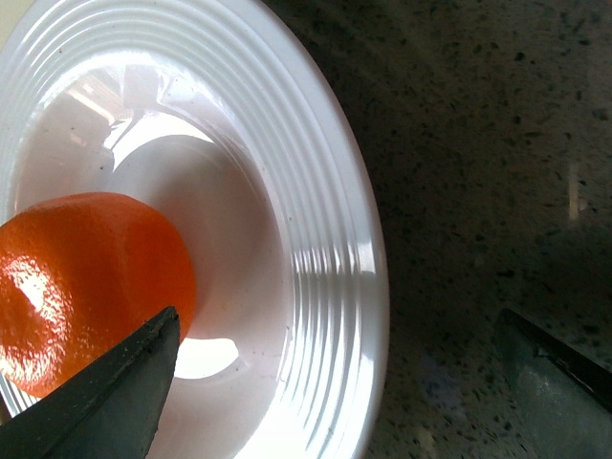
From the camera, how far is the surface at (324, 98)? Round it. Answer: about 4 inches
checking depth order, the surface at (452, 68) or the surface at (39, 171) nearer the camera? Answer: the surface at (452, 68)
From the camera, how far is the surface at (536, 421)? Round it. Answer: about 3 inches
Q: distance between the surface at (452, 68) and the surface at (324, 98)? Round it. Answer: about 2 inches
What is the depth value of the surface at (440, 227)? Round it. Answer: about 5 inches
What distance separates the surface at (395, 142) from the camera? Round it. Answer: about 5 inches
